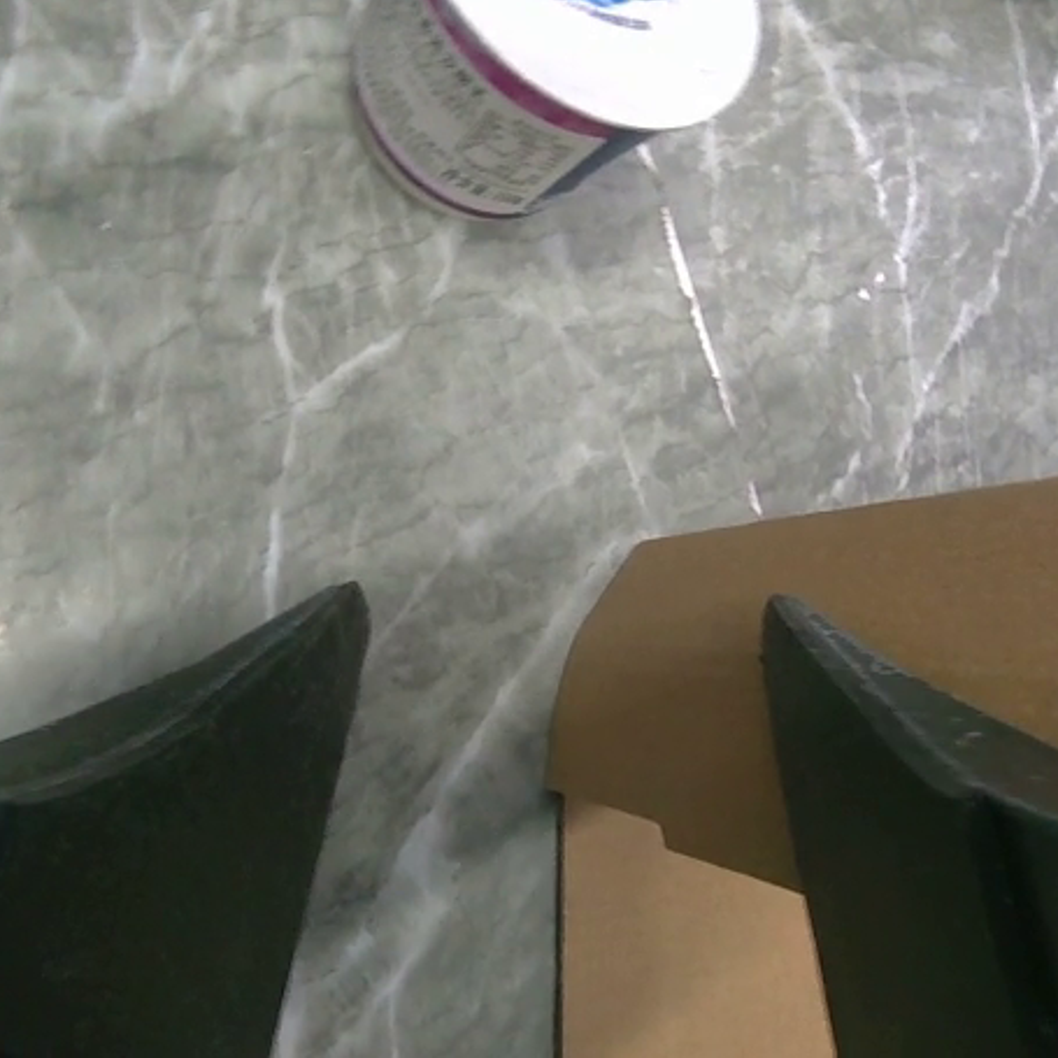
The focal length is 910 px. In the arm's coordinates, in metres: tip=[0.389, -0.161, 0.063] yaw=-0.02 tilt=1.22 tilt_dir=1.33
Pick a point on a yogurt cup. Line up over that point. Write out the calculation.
Yogurt cup: at (519, 63)
Going straight down, the gripper lands at: (446, 645)
Gap right in the picture: about -0.021 m (as if seen from straight overhead; perspective puts the point's pixel right of the landing spot)
Gap up in the picture: about 0.085 m
Picture right, in the arm's axes = (cos(yaw), sin(yaw)) = (cos(-0.02), sin(-0.02)) = (1.000, -0.020)
Picture up, in the arm's axes = (-sin(yaw), cos(yaw)) = (0.020, 1.000)
Move = gap right * picture right + gap up * picture up = -0.021 * (1.000, -0.020) + 0.085 * (0.020, 1.000) = (-0.019, 0.085) m
New position = tip + move = (0.389, -0.161) + (-0.019, 0.085) = (0.370, -0.076) m
Distance to move = sqrt((-0.019)^2 + 0.085^2) = 0.087 m
Lined up already (within 0.02 m)? 0.087 >= 0.02, so no
